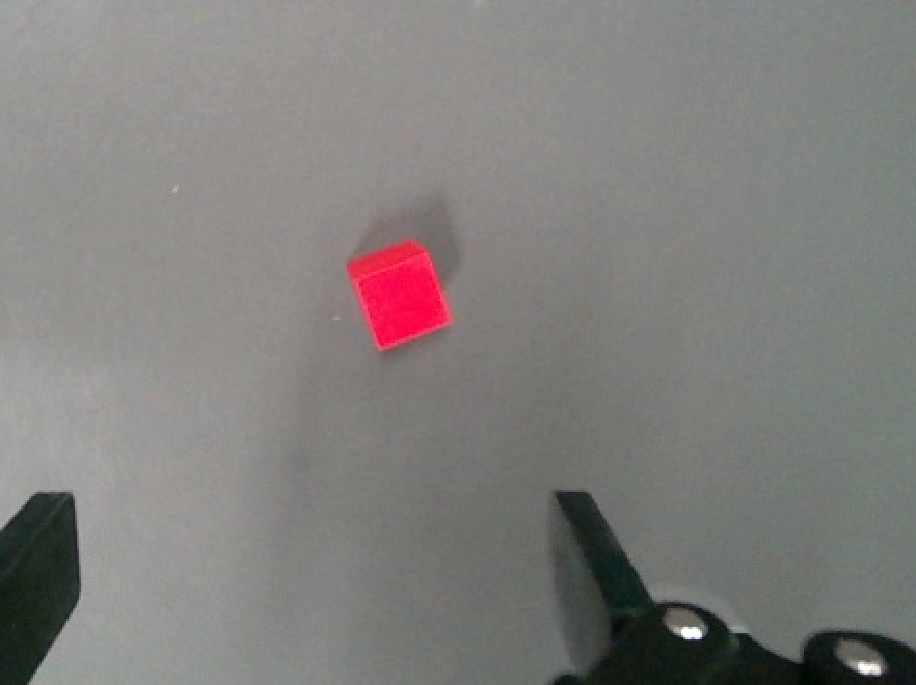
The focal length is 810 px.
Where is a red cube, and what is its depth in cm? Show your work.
Location: (397, 285)
Opposite edges: (384, 249), (416, 337)
Size in pixels = sqrt((416 - 384)^2 + (337 - 249)^2) = 94 px
Actual size: about 4.2 cm
Distance = focal length * actual size / size in pixels = 810 * 4.2 / 94 = 36.2 cm
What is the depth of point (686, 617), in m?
0.10
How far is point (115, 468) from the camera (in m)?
0.39
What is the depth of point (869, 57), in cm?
40.4
